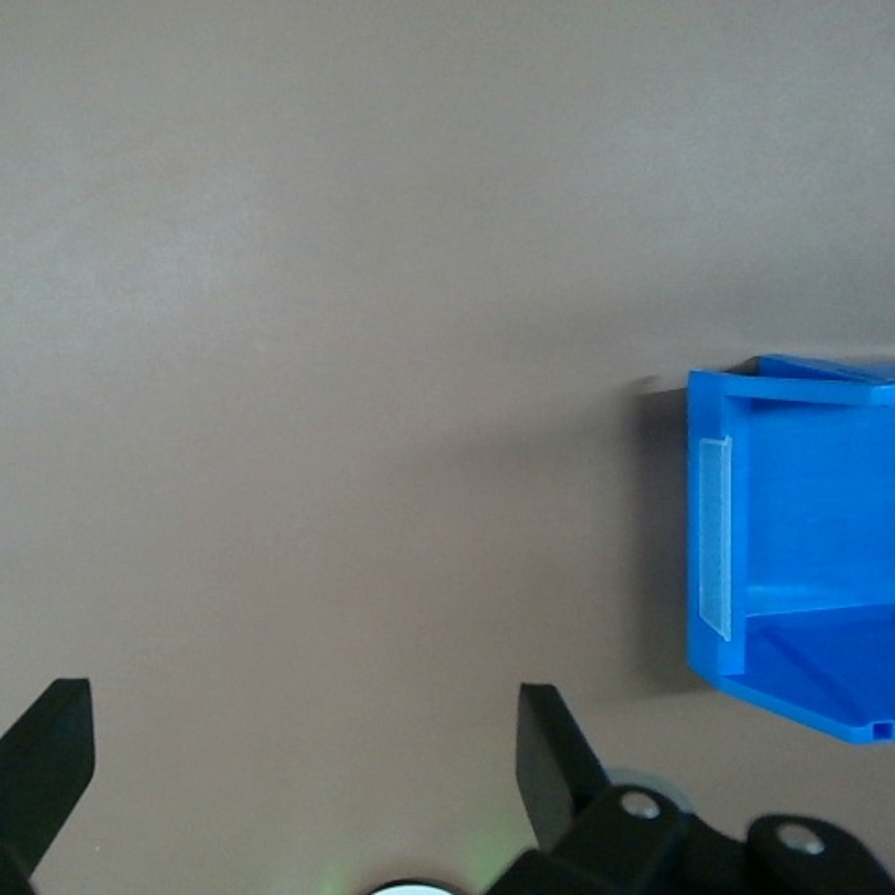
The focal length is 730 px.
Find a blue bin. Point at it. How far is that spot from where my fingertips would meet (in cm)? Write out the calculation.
Where the fingertips would meet: at (301, 728), depth ≈ 16.4 cm
Blue bin: at (812, 452), depth ≈ 58.0 cm
Ahead = object depth - fingertip depth = 58.0 - 16.4 = 41.6 cm
Right of the fingertips ≈ 38.6 cm
Down from the fingertips ≈ -6.5 cm
Total distance = sqrt(ahead^2 + right^2 + down^2) = sqrt(41.6^2 + 38.6^2 + (-6.5)^2) = 57.1 cm
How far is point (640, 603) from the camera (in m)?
0.607
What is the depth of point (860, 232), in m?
0.538
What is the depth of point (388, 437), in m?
0.587
